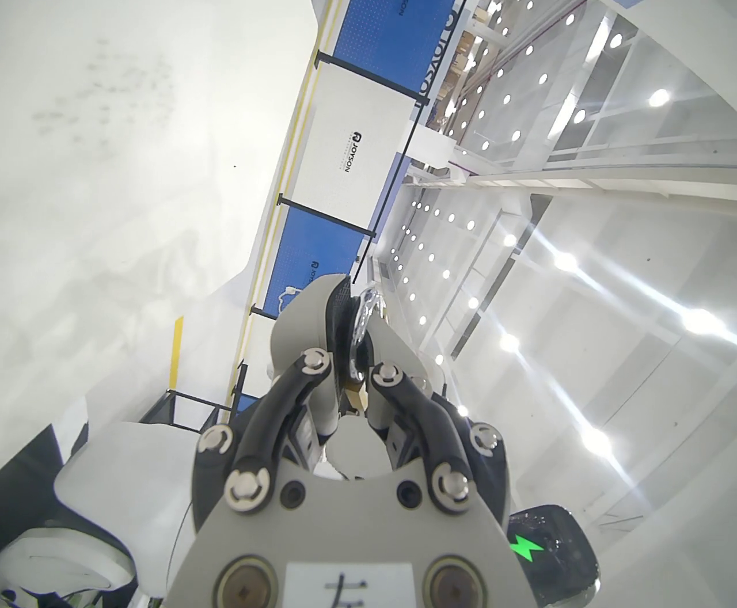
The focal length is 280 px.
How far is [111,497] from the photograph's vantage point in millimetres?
376

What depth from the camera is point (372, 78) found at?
2.67 meters

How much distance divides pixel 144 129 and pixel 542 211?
31.124ft

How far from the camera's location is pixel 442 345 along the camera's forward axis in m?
9.64

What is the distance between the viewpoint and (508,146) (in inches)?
321.47

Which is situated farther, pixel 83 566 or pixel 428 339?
pixel 428 339

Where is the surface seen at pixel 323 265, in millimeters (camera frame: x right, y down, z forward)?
(-447, -509, 3524)

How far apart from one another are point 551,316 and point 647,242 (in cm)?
257.9

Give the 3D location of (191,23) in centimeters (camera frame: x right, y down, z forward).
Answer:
(-16.3, -27.4, 24.3)

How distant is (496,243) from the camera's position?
28.263 ft

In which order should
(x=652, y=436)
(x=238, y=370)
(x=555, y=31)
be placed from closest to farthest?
1. (x=238, y=370)
2. (x=652, y=436)
3. (x=555, y=31)

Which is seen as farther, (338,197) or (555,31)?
(555,31)

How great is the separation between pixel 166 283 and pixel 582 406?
27.985 feet

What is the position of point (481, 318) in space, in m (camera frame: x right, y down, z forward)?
(3.955, 0.419, 8.850)

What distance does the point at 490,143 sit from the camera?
8.98 m

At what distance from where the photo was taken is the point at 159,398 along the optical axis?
202.9 cm

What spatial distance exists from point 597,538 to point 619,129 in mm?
8785

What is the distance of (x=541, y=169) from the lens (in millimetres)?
6932

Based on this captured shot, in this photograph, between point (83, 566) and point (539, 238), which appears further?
point (539, 238)

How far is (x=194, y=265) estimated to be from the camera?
1.541ft

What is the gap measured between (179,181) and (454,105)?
12298 millimetres

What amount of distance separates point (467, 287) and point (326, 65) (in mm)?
7906

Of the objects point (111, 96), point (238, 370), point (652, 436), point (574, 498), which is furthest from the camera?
point (574, 498)
